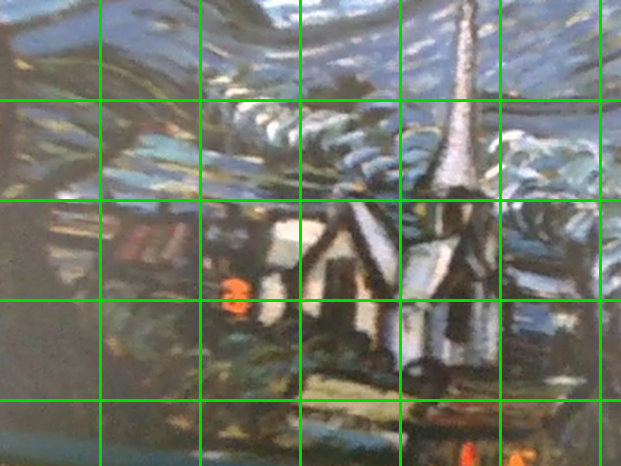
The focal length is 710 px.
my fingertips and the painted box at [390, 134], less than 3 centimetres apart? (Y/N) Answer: N
